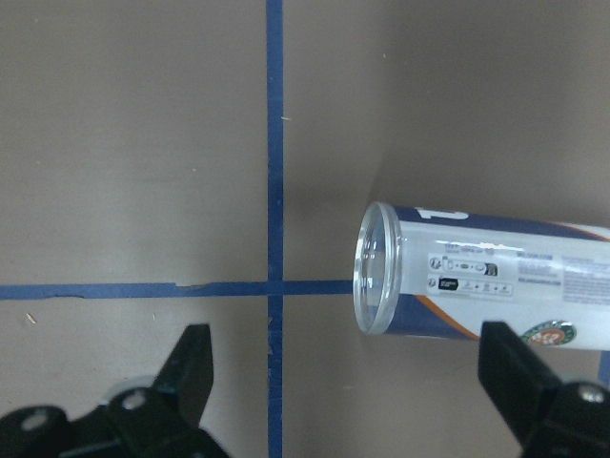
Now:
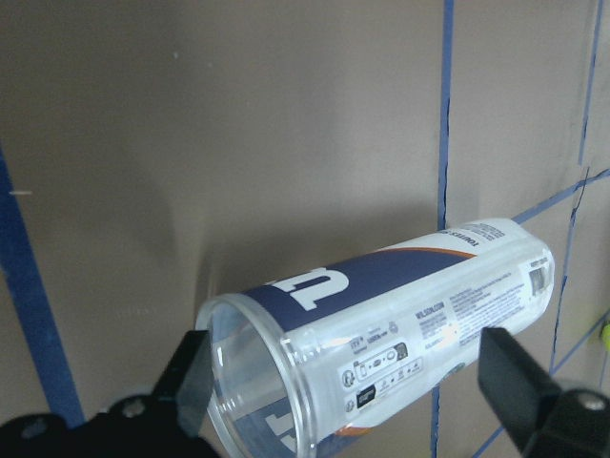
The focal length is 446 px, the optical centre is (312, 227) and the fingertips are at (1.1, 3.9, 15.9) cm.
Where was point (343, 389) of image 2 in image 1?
[428, 268]
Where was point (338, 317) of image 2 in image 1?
[443, 228]
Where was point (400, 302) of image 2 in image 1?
[505, 240]
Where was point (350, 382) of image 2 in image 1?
[436, 266]
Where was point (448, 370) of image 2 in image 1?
[546, 319]
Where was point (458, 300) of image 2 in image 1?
[572, 262]
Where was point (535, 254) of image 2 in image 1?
out of view
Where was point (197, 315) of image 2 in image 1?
[363, 216]
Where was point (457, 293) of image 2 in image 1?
[572, 257]
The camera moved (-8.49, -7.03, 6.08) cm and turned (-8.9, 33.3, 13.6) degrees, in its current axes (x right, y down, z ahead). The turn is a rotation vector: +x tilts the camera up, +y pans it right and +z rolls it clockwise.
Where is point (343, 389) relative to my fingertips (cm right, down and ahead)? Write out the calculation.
Match in image 1: (428, 268)
Lens distortion: small
With the camera's turn undone = (428, 268) rotated by (8.9, -33.3, -13.6) degrees = (161, 200)
Shift in y = 200 - 389 = -189 px
Pixels from centre = 200 - 227 = -27 px
Depth = (focal length * move down - pixels from centre * move ahead) / shift = (446 * (-7.03) - (-27) * 6.08) / (-189) = (-3135.38 - (-164.16)) / (-189) = -2971.22 / (-189) = 15.7 cm
Right of the camera = (x - centre x) * depth / focal length = (343 - 312) * 15.7 / 446 = 1.1 cm
Down from the camera = (y - centre y) * depth / focal length = (389 - 227) * 15.7 / 446 = 5.7 cm
From the fingertips = (right, down, depth) - fingertips = (1.1, 5.7, 15.7) - (1.1, 3.9, 15.9) = (0.0, 1.8, -0.2) cm
Between the fingers? no
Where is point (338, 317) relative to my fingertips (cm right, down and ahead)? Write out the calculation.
Match in image 1: (443, 228)
Lens distortion: small
With the camera's turn undone = (443, 228) rotated by (8.9, -33.3, -13.6) degrees = (166, 157)
Shift in x = 166 - 338 = -172 px
Pixels from centre = 166 - 312 = -146 px
Depth = (focal length * move right - pixels from centre * move ahead) / shift = (446 * (-8.49) - (-146) * 6.08) / (-172) = (-3786.54 - (-887.68)) / (-172) = -2898.86 / (-172) = 16.9 cm
Right of the camera = (x - centre x) * depth / focal length = (338 - 312) * 16.9 / 446 = 1.0 cm
Down from the camera = (y - centre y) * depth / focal length = (317 - 227) * 16.9 / 446 = 3.4 cm
From the fingertips = (right, down, depth) - fingertips = (1.0, 3.4, 16.9) - (1.1, 3.9, 15.9) = (-0.1, -0.5, 1.0) cm
Between the fingers? maybe
